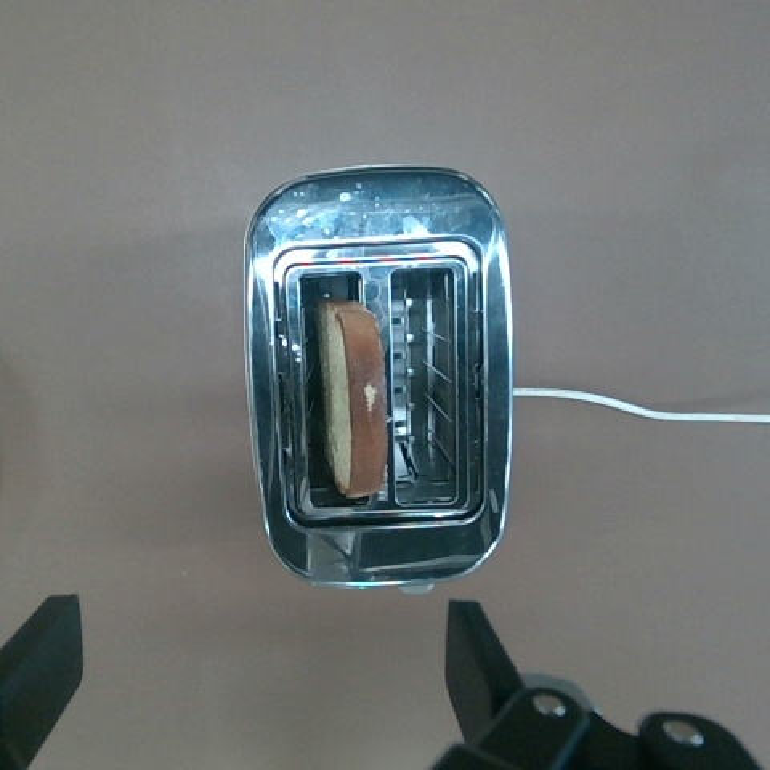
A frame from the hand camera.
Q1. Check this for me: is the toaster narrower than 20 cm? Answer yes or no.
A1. yes

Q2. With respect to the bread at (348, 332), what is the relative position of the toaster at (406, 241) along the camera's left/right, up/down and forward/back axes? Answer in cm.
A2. 3.4 cm right, 5.4 cm up and 3.3 cm forward

